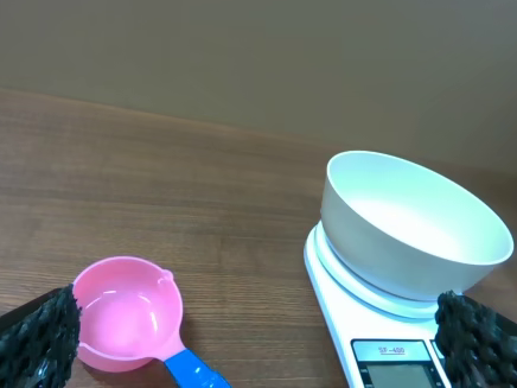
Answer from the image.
(1) Hey, how wide's the bowl at (416,234), in m?
Solution: 0.134 meters
(2) the bowl at (416,234) or the small pink scoop nearer to camera
Solution: the small pink scoop
